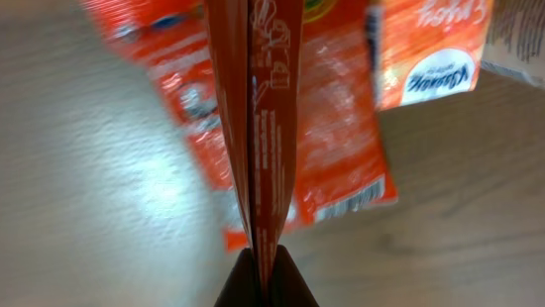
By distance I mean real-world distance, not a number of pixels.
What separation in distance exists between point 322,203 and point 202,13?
0.361 ft

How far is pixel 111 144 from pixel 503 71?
7.83 inches

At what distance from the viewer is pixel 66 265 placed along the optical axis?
19.5 cm

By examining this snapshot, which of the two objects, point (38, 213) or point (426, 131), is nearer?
point (38, 213)

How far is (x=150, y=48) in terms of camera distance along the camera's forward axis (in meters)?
0.13

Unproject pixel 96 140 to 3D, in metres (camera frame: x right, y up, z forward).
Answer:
(-0.091, 0.007, 0.161)

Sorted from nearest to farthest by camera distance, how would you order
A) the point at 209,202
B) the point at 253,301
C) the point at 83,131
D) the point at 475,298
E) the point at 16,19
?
1. the point at 253,301
2. the point at 16,19
3. the point at 83,131
4. the point at 209,202
5. the point at 475,298

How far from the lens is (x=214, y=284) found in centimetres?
23.4

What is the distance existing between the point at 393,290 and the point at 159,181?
22.8 cm

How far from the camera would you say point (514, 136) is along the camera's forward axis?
227 mm

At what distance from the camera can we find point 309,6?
0.13 metres

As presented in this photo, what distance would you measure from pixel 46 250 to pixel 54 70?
0.370 feet

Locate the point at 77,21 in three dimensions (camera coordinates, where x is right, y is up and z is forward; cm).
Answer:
(-8.4, 5.7, 13.4)

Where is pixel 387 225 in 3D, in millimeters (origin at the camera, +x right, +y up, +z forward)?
(86, -54, 243)

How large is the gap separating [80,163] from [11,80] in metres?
0.05

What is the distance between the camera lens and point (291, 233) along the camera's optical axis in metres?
0.23

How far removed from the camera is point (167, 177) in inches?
7.13

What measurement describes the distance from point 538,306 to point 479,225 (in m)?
0.19

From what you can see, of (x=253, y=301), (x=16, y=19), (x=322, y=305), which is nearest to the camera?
(x=253, y=301)

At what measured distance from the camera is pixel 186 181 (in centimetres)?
18.6

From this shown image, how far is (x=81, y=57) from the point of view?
14.1cm

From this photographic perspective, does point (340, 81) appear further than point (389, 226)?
No

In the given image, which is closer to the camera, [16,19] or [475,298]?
[16,19]
